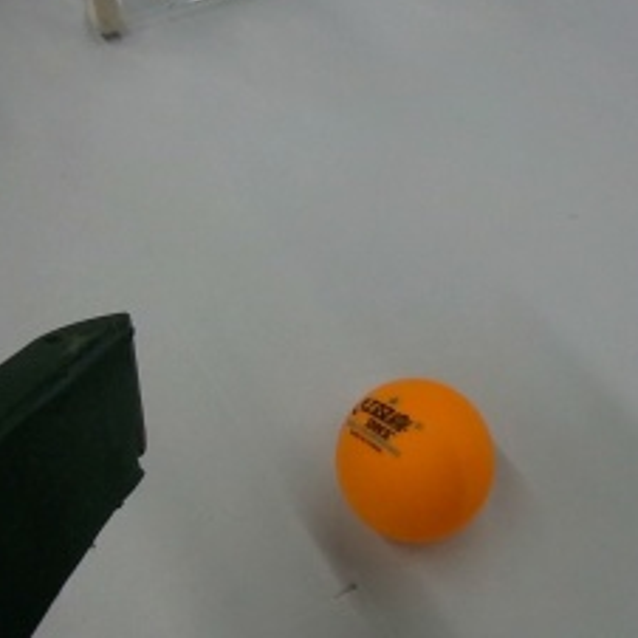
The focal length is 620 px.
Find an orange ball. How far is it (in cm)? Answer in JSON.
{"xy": [413, 441], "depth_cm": 13.7}
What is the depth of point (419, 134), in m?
0.250
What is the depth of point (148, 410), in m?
0.178
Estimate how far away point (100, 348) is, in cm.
7.5
